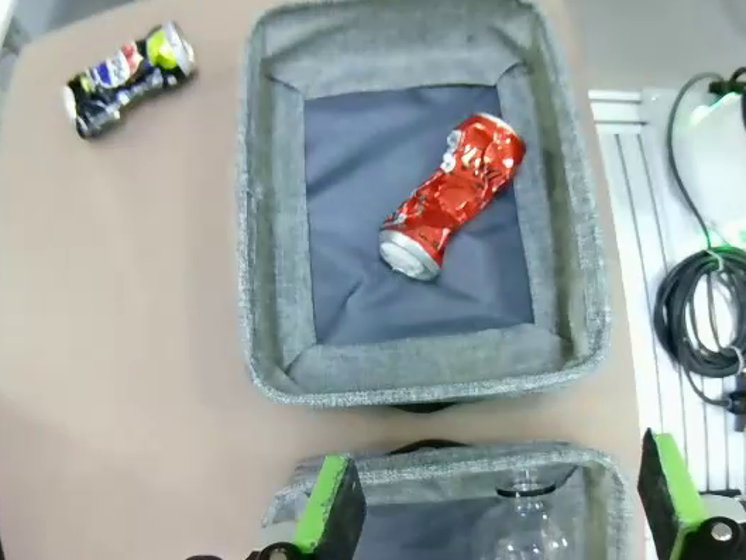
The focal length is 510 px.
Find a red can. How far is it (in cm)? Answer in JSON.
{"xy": [450, 195], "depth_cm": 34.6}
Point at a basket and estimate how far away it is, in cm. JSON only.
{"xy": [274, 229], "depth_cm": 36.9}
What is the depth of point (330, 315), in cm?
36.8
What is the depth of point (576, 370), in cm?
29.0
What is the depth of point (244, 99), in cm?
30.8
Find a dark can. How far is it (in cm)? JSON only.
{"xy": [130, 76], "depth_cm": 36.0}
